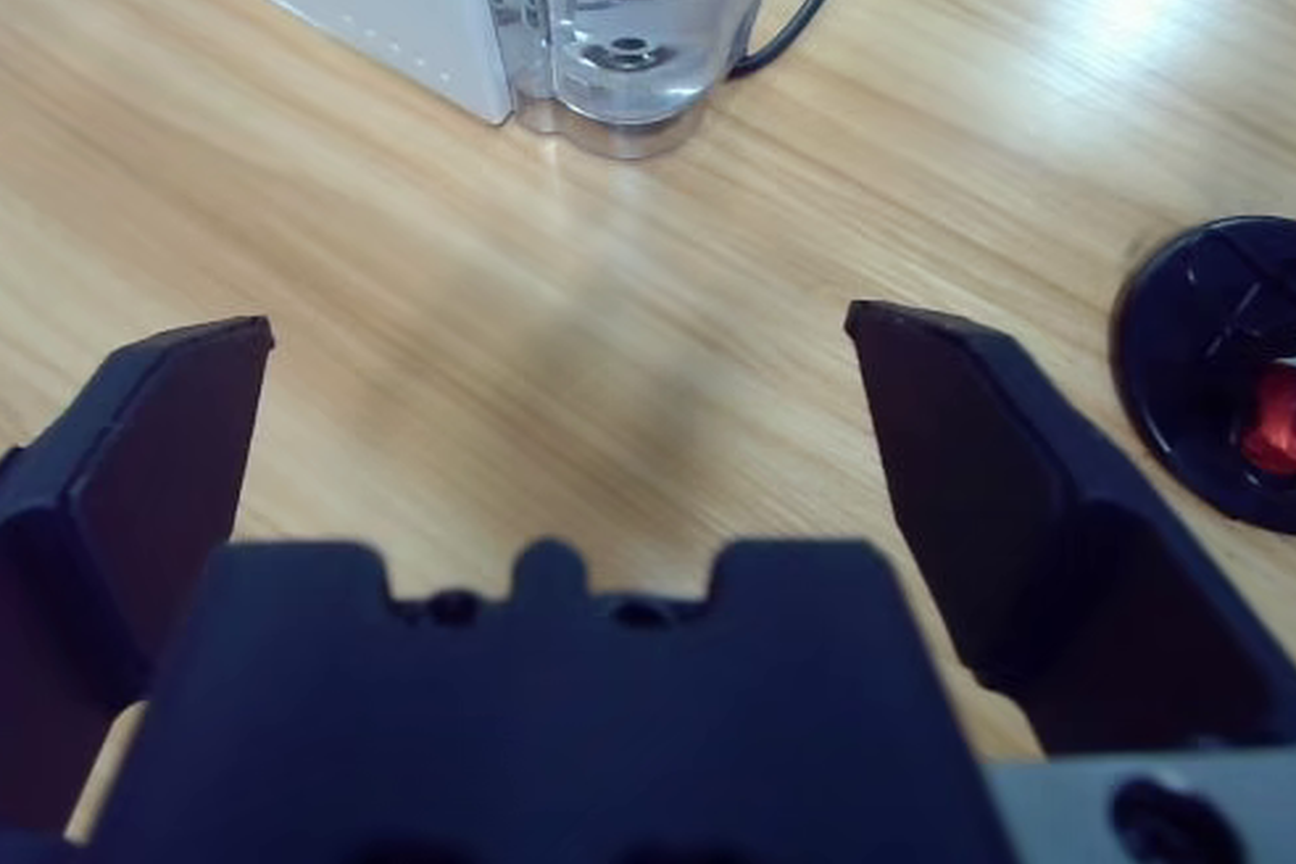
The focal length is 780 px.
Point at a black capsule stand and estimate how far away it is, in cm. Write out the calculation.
Position in the image: (1247, 293)
Edges: (1239, 217), (1239, 517)
Size in the image = 517 − 217 = 300 px
True size ≈ 10.3 cm
Depth = focal length × true size / size in the image = 780 × 10.3 / 300 = 26.8 cm
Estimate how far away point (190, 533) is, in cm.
9.6
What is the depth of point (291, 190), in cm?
30.9
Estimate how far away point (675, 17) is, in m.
0.229
